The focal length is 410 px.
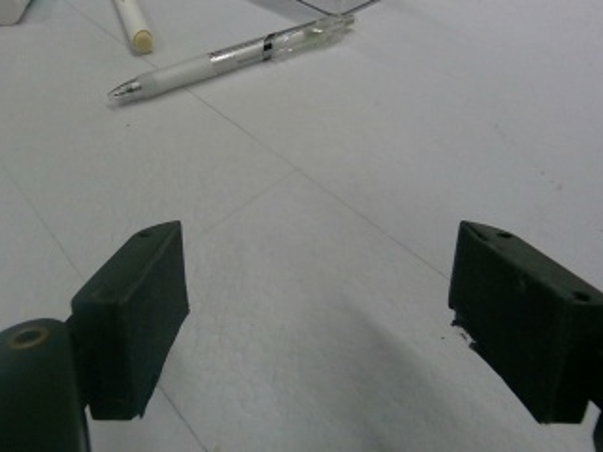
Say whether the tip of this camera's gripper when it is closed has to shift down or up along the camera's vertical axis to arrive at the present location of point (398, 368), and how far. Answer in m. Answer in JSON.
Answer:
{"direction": "down", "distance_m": 0.037}

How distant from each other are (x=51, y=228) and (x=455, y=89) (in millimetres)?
200

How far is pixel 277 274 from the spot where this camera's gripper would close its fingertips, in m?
0.035

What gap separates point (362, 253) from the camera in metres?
0.151

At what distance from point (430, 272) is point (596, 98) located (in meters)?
0.146

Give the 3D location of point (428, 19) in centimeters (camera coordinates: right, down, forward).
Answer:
(8.0, -13.0, 26.0)

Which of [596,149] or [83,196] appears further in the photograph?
[596,149]

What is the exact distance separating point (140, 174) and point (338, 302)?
3.95 inches

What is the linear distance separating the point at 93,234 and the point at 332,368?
0.101 meters

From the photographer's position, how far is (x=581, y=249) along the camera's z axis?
6.11 inches

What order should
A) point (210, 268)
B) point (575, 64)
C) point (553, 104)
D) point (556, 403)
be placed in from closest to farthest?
point (556, 403)
point (210, 268)
point (553, 104)
point (575, 64)

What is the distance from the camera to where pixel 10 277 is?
0.459 feet

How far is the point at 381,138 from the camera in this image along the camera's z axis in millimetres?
190

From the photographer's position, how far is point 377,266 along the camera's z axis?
0.148 metres

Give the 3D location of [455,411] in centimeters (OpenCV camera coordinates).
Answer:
(4.4, 5.3, 11.9)

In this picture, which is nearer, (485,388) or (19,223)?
(485,388)

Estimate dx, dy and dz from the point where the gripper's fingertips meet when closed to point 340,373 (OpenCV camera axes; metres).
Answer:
(0.008, 0.038, 0.011)

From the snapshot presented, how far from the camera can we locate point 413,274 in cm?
14.6

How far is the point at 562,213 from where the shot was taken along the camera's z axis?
6.51 inches

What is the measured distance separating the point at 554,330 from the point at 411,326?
0.067 meters

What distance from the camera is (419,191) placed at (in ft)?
0.559

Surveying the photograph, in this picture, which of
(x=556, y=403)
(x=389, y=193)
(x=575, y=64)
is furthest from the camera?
(x=575, y=64)

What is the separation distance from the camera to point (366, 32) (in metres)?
0.248

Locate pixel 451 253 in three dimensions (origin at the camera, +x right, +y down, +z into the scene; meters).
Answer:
(0.055, 0.010, 0.152)

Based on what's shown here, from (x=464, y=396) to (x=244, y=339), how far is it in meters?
0.068

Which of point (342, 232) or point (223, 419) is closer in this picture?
point (223, 419)

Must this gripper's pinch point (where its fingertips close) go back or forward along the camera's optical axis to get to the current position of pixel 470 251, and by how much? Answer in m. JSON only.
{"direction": "back", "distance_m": 0.020}
